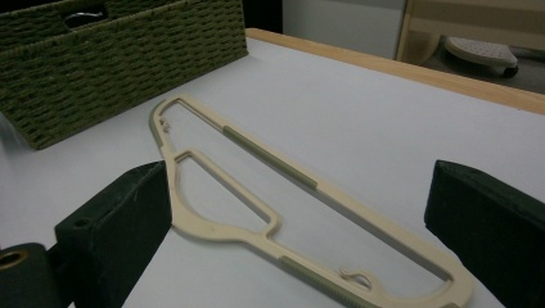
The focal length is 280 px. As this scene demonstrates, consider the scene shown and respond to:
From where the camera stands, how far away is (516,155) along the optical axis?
27.9 centimetres

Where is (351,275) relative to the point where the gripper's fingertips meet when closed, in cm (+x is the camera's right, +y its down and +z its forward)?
(5.0, 8.3, 9.3)

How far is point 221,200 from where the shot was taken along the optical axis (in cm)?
27.3

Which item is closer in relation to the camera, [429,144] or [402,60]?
[429,144]

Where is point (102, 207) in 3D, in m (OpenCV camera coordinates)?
(-0.039, 0.012, 0.064)

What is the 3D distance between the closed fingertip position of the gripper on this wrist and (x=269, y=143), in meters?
0.221

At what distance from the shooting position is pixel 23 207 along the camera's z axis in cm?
29.1

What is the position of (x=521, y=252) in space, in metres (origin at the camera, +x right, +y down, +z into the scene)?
(0.057, 0.022, 0.063)

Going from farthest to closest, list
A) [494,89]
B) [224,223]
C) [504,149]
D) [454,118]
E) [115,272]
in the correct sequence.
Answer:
[494,89] > [454,118] > [504,149] > [224,223] > [115,272]

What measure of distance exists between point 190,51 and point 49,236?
0.321m

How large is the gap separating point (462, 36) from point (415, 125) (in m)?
1.214

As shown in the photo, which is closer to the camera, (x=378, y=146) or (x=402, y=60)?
(x=378, y=146)

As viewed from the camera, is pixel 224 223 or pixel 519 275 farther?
pixel 224 223

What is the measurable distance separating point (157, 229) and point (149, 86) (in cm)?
40.2

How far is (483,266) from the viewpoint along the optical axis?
72 millimetres

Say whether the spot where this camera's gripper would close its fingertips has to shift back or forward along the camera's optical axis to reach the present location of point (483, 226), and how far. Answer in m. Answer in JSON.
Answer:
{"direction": "back", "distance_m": 0.041}

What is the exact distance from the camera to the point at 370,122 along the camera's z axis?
0.343 meters

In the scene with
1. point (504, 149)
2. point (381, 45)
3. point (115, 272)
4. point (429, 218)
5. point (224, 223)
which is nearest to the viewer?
point (115, 272)

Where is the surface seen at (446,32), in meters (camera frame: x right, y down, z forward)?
(0.789, -0.548, 1.253)

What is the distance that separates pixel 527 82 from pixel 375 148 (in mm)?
1685

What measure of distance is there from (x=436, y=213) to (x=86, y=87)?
0.427 m

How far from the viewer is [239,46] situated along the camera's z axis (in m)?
0.518

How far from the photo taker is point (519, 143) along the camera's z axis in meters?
0.292

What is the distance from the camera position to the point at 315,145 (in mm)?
321

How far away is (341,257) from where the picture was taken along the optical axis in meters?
0.218

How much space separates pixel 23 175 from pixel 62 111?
0.090m

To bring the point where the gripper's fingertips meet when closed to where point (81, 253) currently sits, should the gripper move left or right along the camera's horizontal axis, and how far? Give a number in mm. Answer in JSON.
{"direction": "left", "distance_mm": 48}
